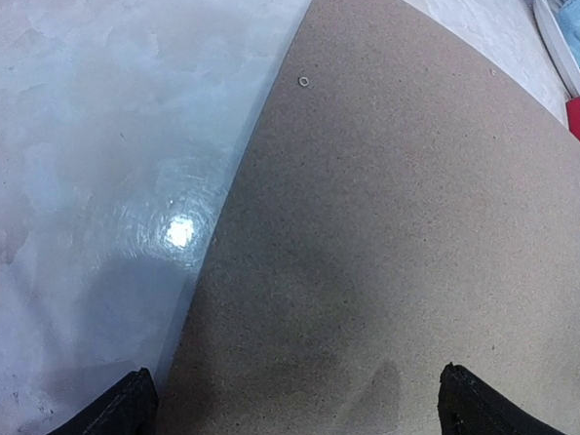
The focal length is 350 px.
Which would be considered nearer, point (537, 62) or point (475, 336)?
point (475, 336)

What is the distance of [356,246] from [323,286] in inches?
0.77

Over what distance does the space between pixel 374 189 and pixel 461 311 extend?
66mm

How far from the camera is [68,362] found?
87 millimetres

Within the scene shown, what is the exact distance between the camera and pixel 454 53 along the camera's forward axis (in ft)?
0.56

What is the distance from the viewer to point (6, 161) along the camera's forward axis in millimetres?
89

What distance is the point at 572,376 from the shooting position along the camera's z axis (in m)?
0.16

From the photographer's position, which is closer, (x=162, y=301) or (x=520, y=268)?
(x=162, y=301)

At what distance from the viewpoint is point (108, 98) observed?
10.6cm

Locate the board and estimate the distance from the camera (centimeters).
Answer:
(398, 231), 13.0 centimeters

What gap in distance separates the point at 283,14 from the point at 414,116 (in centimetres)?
7.6

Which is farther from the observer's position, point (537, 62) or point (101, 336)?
point (537, 62)

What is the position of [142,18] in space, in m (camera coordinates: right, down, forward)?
(-0.059, -0.081, 0.115)

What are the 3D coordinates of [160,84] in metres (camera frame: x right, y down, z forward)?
(-0.047, -0.049, 0.113)

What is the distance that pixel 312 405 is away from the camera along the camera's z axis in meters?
0.11

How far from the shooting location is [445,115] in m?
0.15

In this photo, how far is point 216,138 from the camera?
0.12 metres

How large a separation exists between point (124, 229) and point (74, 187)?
0.02 meters
